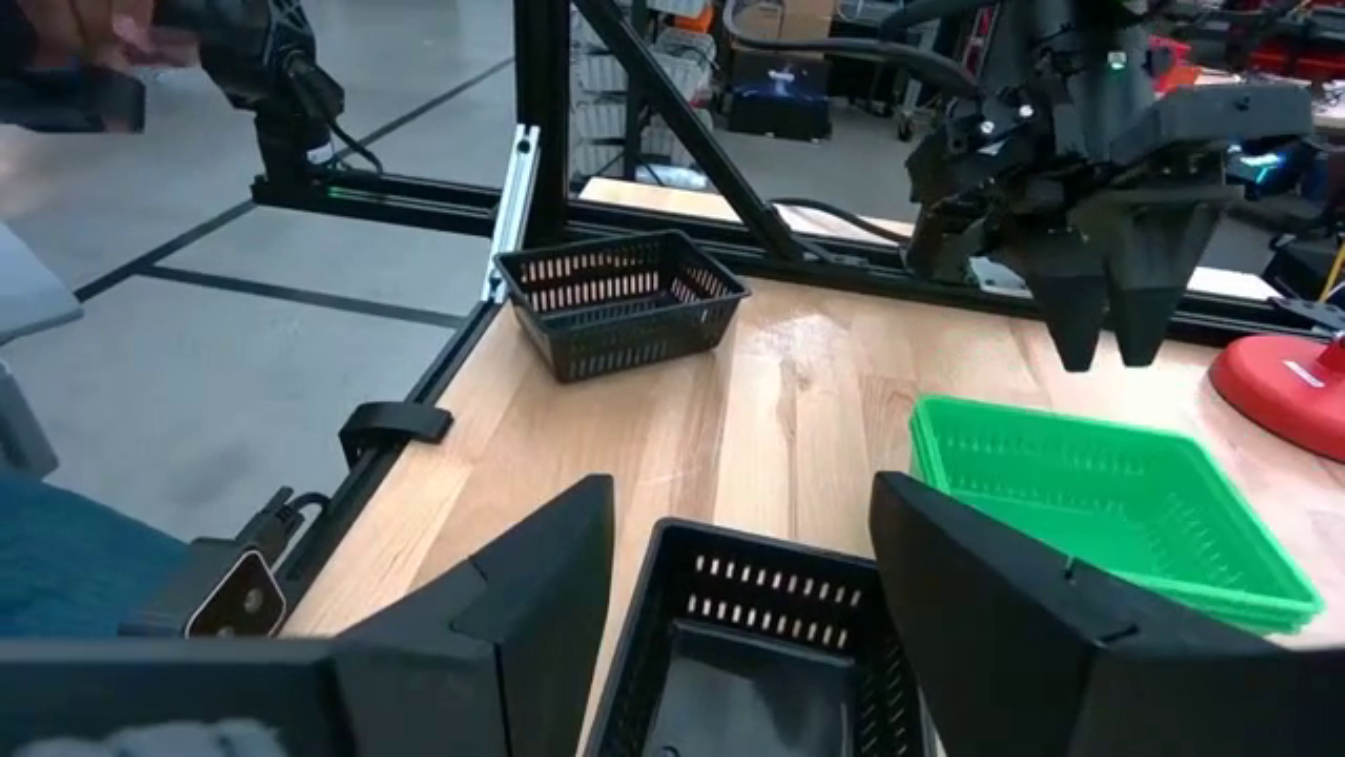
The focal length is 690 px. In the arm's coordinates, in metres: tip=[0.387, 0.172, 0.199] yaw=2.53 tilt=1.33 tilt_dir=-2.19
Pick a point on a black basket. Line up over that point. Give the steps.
Black basket: pixel (627, 297)
Where the gripper would land: below the image
Error right in the image ~ -0.042 m
Error up in the image ~ 0.412 m
Image right, in the arm's axes = (cos(yaw), sin(yaw)) = (cos(2.53), sin(2.53)) = (-0.819, 0.574)
Image up, in the arm's axes = (-sin(yaw), cos(yaw)) = (-0.574, -0.819)
Move = error right * image right + error up * image up = -0.042 * (-0.819, 0.574) + 0.412 * (-0.574, -0.819) = (-0.202, -0.362) m
New position = tip + move = (0.387, 0.172) + (-0.202, -0.362) = (0.185, -0.190) m
Distance to move = sqrt((-0.202)**2 + (-0.362)**2) = 0.415 m
Already lined up (within 0.02 m)? 0.415 >= 0.02, so no
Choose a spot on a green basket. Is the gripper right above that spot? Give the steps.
Green basket: pixel (1114, 490)
Where the gripper would land: below the image
Error right in the image ~ 0.239 m
Error up in the image ~ 0.198 m
Image right, in the arm's axes = (cos(yaw), sin(yaw)) = (cos(2.53), sin(2.53)) = (-0.819, 0.574)
Image up, in the arm's axes = (-sin(yaw), cos(yaw)) = (-0.574, -0.819)
Move = error right * image right + error up * image up = 0.239 * (-0.819, 0.574) + 0.198 * (-0.574, -0.819) = (-0.309, -0.025) m
New position = tip + move = (0.387, 0.172) + (-0.309, -0.025) = (0.078, 0.147) m
Distance to move = sqrt((-0.309)**2 + (-0.025)**2) = 0.310 m
Lined up (within 0.02 m)? 0.310 >= 0.02, so no
